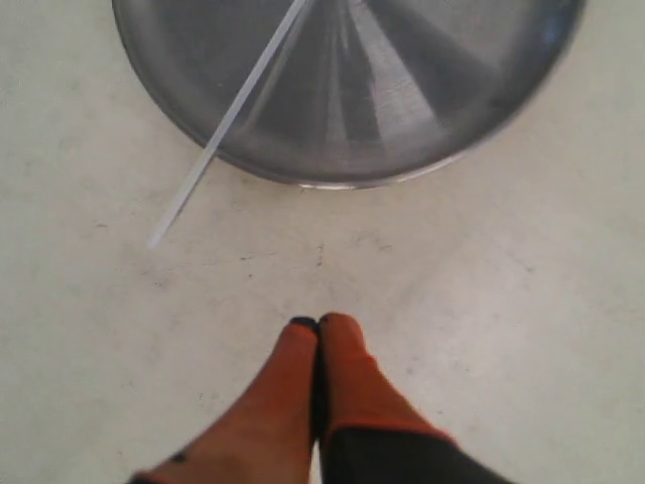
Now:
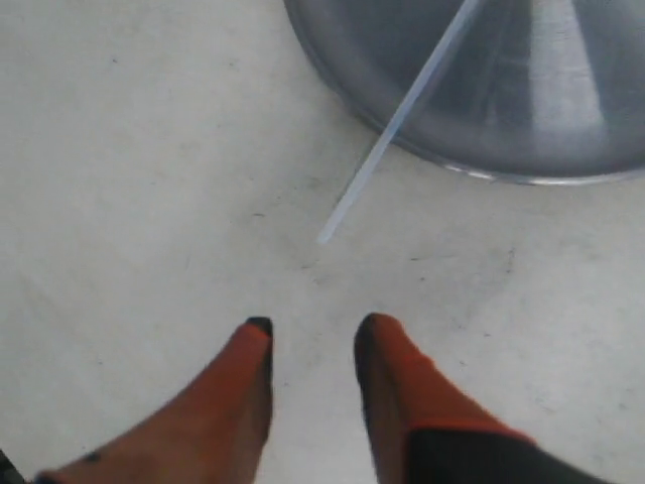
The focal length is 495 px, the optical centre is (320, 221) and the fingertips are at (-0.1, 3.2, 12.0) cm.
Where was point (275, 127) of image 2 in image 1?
[115, 144]
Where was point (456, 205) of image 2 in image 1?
[277, 210]
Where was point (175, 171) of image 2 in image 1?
[20, 187]
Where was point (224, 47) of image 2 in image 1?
[66, 71]
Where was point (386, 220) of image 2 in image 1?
[217, 226]
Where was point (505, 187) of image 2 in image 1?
[316, 192]
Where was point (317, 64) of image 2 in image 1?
[149, 86]
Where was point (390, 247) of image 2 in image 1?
[222, 249]
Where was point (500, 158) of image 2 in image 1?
[308, 168]
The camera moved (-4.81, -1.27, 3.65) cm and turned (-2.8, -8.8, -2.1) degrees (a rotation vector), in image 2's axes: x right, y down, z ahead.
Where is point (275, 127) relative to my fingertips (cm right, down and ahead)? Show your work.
Same point in image 1: (115, 144)
Lens distortion: small
With the camera's turn undone = (115, 144) rotated by (2.8, 8.8, 2.1) degrees = (201, 118)
Shift in x = 201 − 275 = -74 px
Pixels from centre = 201 − 320 = -119 px
Depth = (focal length × move right − pixels from centre × move ahead) ÷ shift = (495 × (-4.81) − (-119) × 3.65) ÷ (-74) = (-2380.95 − (-434.35)) ÷ (-74) = -1946.6 ÷ (-74) = 26.3 cm
Right of the camera = (x − centre x) × depth ÷ focal length = (275 − 320) × 26.3 ÷ 495 = -2.4 cm
Down from the camera = (y − centre y) × depth ÷ focal length = (127 − 221) × 26.3 ÷ 495 = -5.0 cm
Offset = (right, down, depth) − fingertips = (-2.4, -5.0, 26.3) − (-0.1, 3.2, 12.0) = (-2.3, -8.2, 14.3) cm
Between the fingers? no
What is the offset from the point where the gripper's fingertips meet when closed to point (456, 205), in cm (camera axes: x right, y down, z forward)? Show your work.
Same point in image 1: (277, 210)
Lens distortion: small
With the camera's turn undone = (277, 210) rotated by (2.8, 8.8, 2.1) degrees = (354, 186)
Shift in x = 354 − 456 = -102 px
Pixels from centre = 354 − 320 = 34 px
Depth = (focal length × move right − pixels from centre × move ahead) ÷ shift = (495 × (-4.81) − 34 × 3.65) ÷ (-102) = (-2380.95 − 124.1) ÷ (-102) = -2505.05 ÷ (-102) = 24.6 cm
Right of the camera = (x − centre x) × depth ÷ focal length = (456 − 320) × 24.6 ÷ 495 = 6.8 cm
Down from the camera = (y − centre y) × depth ÷ focal length = (205 − 221) × 24.6 ÷ 495 = -0.8 cm
Offset = (right, down, depth) − fingertips = (6.8, -0.8, 24.6) − (-0.1, 3.2, 12.0) = (6.9, -4.0, 12.6) cm
Between the fingers? no
